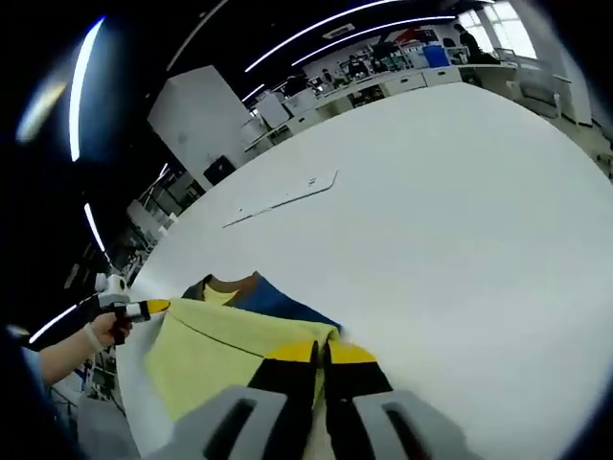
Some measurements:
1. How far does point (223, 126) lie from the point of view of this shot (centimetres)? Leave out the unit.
229.1
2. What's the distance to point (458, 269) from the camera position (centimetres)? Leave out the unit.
11.5
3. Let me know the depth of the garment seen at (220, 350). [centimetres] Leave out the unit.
16.0
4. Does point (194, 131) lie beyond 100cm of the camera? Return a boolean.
True
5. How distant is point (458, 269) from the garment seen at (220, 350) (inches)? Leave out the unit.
8.4
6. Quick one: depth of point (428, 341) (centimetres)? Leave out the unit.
9.8
